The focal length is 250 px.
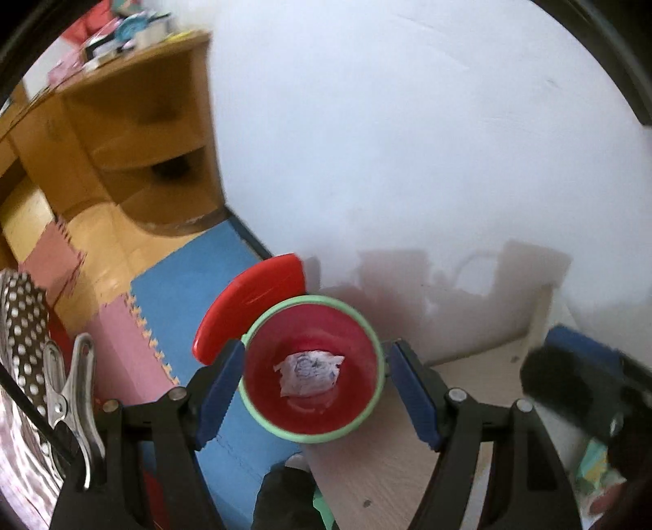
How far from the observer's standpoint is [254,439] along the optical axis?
27.99 inches

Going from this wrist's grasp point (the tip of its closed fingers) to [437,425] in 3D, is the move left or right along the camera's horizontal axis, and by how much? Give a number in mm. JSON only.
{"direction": "right", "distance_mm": 38}

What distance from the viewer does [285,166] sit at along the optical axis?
50.2 centimetres

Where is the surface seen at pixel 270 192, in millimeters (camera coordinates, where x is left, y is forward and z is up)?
(125, 623, 226)

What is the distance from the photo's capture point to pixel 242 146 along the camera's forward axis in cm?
57.6

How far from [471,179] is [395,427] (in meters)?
0.417

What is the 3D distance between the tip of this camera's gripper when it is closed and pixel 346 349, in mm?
462

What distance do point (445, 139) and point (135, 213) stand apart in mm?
1170

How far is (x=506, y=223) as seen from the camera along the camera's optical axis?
0.231 metres

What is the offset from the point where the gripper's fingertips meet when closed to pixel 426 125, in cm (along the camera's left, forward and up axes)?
(-13.0, 10.4, 21.6)

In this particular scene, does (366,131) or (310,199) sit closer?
(366,131)

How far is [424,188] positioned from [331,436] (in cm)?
37.8

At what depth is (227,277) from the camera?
94.6 centimetres

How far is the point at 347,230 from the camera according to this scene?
488mm

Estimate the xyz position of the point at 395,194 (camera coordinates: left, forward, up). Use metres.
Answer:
(-0.116, 0.345, 0.125)

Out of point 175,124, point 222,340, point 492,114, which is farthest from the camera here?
point 175,124

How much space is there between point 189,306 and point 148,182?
643 mm

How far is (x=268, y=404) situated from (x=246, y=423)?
0.407m

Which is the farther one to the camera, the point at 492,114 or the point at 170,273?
the point at 170,273

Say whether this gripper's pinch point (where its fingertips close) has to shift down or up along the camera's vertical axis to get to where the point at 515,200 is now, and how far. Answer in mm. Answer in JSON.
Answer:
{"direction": "up", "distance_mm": 122}

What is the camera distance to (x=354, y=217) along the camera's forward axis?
1.465ft

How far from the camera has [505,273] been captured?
0.876ft

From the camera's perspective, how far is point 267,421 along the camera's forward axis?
332 millimetres

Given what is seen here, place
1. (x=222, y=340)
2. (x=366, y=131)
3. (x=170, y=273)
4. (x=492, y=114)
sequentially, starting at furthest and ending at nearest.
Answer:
(x=170, y=273) → (x=222, y=340) → (x=366, y=131) → (x=492, y=114)

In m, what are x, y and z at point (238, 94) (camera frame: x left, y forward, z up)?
(0.184, 0.439, 0.424)

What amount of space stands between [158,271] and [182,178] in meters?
0.451

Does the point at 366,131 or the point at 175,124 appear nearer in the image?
the point at 366,131
